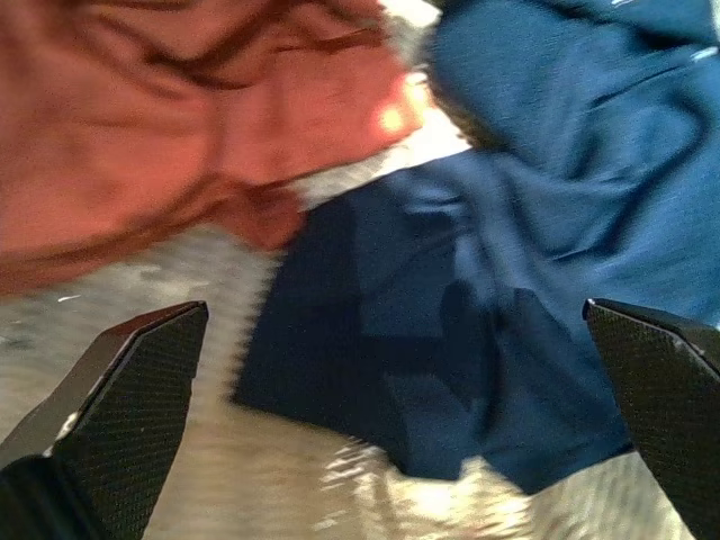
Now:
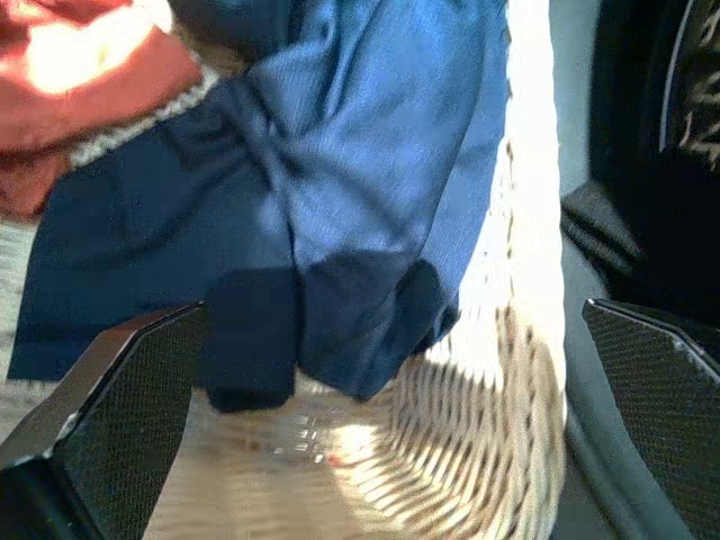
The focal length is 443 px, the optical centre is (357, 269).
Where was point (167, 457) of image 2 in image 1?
on the gripper
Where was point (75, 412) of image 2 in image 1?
on the gripper
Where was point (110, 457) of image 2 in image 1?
on the gripper
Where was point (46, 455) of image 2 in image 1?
on the gripper
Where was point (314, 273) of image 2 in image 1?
[524, 372]
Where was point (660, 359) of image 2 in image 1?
on the gripper
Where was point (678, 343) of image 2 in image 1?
on the gripper
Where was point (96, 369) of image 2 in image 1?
on the gripper
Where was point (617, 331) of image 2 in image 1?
on the gripper
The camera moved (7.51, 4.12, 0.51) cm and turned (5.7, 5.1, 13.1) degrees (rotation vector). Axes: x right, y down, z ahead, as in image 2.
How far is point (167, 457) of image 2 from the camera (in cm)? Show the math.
In image 1: it moves with the camera, so can't triangulate
Depth ~ 8.6 cm
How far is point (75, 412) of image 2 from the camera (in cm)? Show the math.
In image 1: it moves with the camera, so can't triangulate
Depth ~ 6.3 cm
